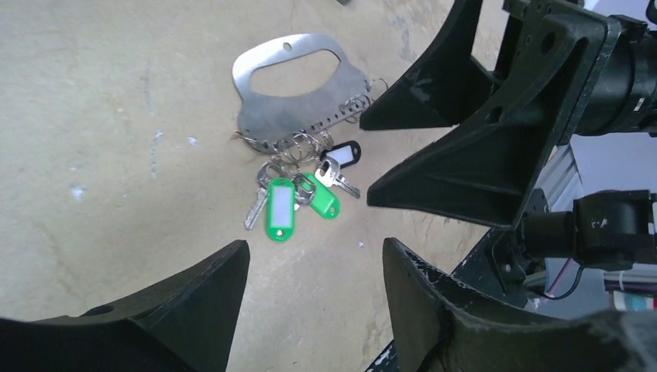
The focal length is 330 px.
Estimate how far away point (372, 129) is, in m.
0.261
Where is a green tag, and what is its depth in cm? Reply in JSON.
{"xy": [281, 186], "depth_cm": 25.4}
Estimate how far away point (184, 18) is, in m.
0.229
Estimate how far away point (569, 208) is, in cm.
60.9
